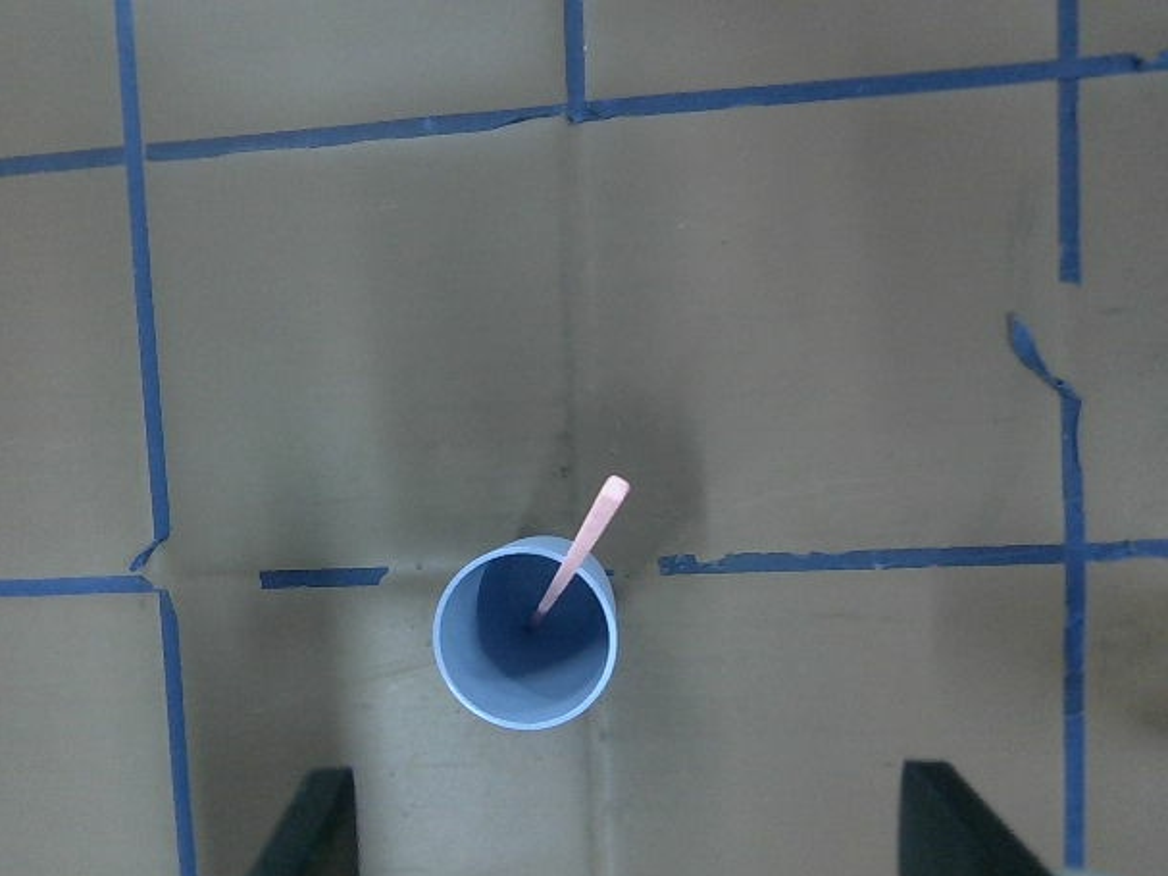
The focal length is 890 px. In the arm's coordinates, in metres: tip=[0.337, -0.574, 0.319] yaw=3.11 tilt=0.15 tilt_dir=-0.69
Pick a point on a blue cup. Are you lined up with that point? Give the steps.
Blue cup: at (524, 678)
Spot straight below the gripper: (651, 568)
Error right in the picture: about -0.061 m
Error up in the picture: about -0.047 m
Picture right, in the arm's axes = (cos(yaw), sin(yaw)) = (cos(3.11), sin(3.11)) = (-1.000, 0.032)
Picture up, in the arm's axes = (-sin(yaw), cos(yaw)) = (-0.032, -1.000)
Move = error right * picture right + error up * picture up = -0.061 * (-1.000, 0.032) + (-0.047) * (-0.032, -1.000) = (0.063, 0.045) m
New position = tip + move = (0.337, -0.574) + (0.063, 0.045) = (0.400, -0.529) m
Distance to move = sqrt(0.063^2 + 0.045^2) = 0.077 m
Lined up (within 0.02 m)? 0.077 >= 0.02, so no
